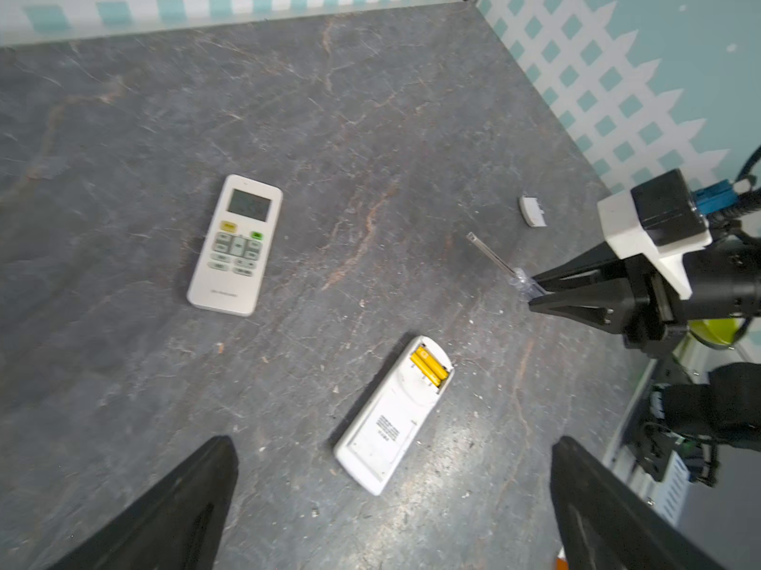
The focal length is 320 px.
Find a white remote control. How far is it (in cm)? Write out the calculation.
Location: (224, 289)
Opposite edges: (217, 310), (258, 182)
Apparent size = sqrt((258 - 217)^2 + (310 - 182)^2) = 134 px
Physical size ≈ 13.0 cm
Distance from the camera = focal length * physical size / apparent size = 320 * 13.0 / 134 = 31.0 cm
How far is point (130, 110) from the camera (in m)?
0.322
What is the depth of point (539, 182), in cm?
55.7
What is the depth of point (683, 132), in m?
0.562
